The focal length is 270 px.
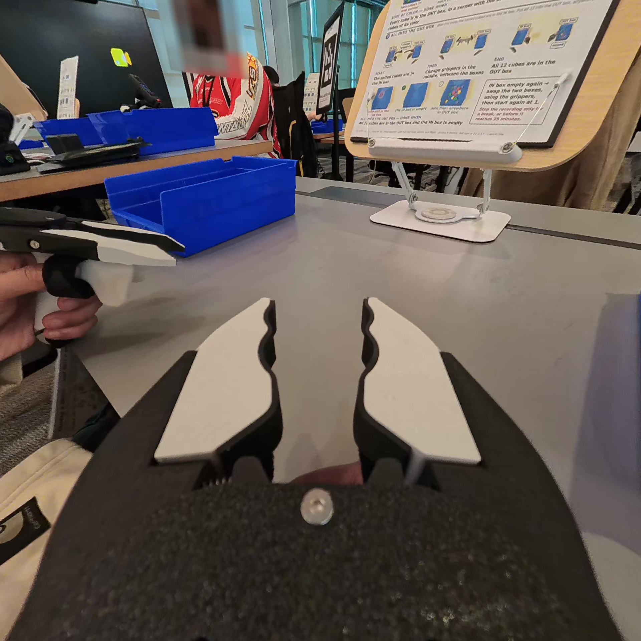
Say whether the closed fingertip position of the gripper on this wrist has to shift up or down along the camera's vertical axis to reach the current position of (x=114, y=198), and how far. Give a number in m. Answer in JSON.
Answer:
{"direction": "up", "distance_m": 0.212}

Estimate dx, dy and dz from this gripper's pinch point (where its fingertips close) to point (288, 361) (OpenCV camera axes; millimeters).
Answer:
(-29, 48, 104)

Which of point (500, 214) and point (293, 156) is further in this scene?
point (293, 156)

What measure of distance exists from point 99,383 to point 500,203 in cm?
74.1

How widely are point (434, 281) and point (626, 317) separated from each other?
184mm

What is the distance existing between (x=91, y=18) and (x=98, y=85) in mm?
542

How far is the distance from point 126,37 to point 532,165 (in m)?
4.474

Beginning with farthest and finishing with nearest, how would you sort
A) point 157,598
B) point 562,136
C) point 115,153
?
point 115,153
point 562,136
point 157,598

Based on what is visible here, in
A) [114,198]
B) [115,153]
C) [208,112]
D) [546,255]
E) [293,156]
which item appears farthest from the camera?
[293,156]

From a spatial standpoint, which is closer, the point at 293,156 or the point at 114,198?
the point at 114,198

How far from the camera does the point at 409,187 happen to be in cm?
53.7

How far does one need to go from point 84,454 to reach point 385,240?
1.561 ft

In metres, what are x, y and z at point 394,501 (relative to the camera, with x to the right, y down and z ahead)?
(0.014, 0.034, 0.050)

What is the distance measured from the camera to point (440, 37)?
379 millimetres

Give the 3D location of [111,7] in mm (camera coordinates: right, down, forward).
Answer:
(-2121, -3173, 2723)

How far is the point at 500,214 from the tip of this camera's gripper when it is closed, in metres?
0.540

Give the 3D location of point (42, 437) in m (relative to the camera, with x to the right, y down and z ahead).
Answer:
(-1.043, 0.440, 1.011)

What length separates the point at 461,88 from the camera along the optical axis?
0.365 metres

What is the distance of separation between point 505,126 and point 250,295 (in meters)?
0.386

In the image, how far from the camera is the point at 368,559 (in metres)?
0.043

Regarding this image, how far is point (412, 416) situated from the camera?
70 millimetres

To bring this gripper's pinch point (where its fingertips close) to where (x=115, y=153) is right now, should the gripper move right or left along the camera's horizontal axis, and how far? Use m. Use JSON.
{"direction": "left", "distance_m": 0.485}

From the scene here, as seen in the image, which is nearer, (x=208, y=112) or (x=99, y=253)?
(x=99, y=253)

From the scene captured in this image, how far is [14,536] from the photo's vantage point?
211mm

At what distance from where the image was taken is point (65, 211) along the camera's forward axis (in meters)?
0.741

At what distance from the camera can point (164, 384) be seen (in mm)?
79

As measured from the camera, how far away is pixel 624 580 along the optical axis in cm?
12.6
